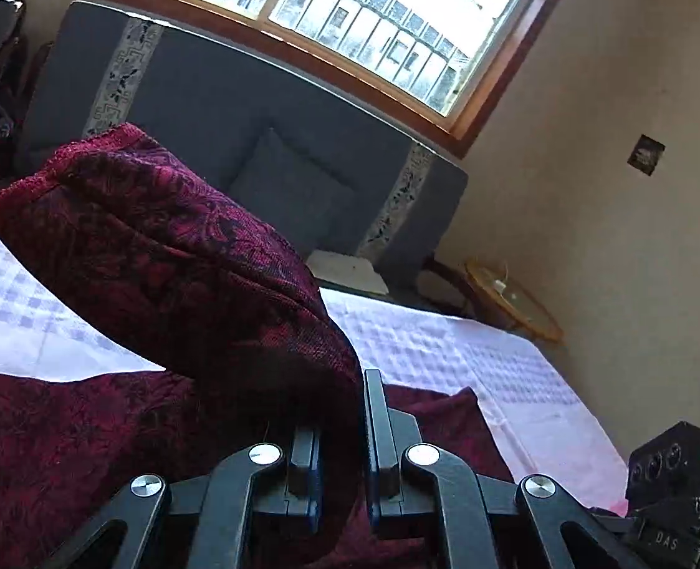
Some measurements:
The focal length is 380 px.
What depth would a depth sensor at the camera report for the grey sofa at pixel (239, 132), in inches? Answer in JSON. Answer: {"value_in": 39.6}
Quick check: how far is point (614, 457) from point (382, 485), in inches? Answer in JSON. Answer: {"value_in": 31.7}
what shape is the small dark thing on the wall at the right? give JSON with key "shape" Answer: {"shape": "square"}
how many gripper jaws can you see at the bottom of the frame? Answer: There are two gripper jaws.
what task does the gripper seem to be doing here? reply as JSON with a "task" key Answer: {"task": "handling or folding a piece of patterned fabric"}
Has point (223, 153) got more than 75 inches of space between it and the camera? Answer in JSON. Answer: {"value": false}
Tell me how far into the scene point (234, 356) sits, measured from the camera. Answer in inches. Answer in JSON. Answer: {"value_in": 3.7}
